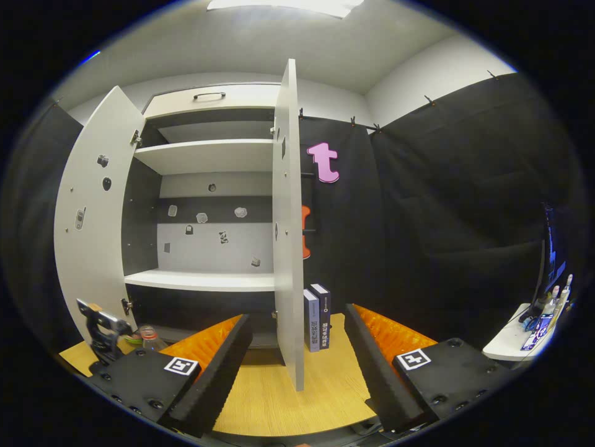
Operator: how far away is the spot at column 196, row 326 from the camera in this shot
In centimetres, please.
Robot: 57.2
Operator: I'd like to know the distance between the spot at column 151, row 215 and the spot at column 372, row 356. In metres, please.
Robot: 0.877
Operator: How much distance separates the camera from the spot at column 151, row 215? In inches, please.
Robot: 26.0
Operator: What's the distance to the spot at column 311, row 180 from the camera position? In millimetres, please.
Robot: 1101
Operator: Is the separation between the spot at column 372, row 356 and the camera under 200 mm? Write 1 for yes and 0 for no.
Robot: 1
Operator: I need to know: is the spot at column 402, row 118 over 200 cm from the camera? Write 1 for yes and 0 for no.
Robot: 0
